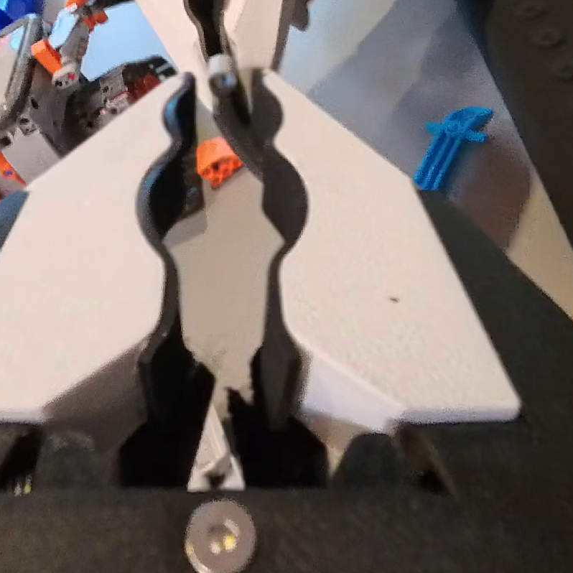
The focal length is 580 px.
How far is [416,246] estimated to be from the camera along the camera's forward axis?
0.087m

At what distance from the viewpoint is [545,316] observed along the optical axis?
8.1 cm

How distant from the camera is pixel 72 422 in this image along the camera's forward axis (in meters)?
0.068

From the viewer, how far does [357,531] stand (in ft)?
0.189

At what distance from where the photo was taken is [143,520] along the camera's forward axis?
56 millimetres

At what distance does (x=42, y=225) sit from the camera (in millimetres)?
85

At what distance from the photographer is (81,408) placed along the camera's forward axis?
2.68 inches
